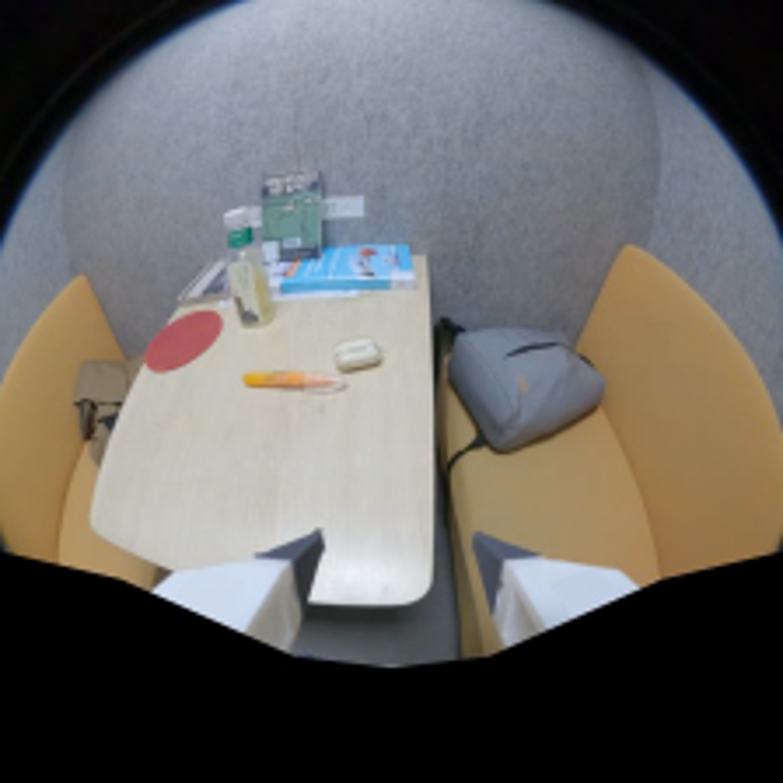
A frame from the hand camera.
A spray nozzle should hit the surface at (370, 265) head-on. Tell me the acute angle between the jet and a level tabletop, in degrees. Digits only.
88
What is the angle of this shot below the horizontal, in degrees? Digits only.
47
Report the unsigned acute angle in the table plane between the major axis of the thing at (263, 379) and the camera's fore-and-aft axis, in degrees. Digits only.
88
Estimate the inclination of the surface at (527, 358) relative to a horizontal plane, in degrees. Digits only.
8
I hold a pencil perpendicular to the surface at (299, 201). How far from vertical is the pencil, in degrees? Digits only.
74
